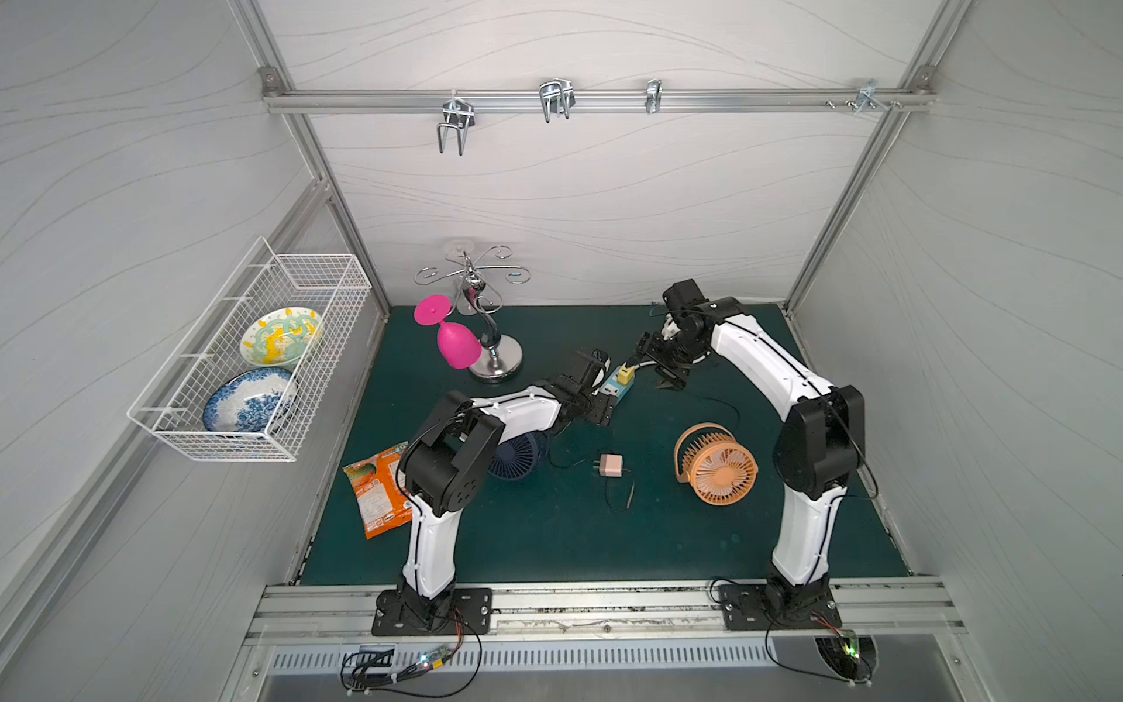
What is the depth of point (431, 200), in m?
1.014
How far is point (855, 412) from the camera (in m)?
0.523
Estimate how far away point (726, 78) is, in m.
0.819
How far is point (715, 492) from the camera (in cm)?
83.5
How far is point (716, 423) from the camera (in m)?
0.909
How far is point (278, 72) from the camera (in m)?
0.779
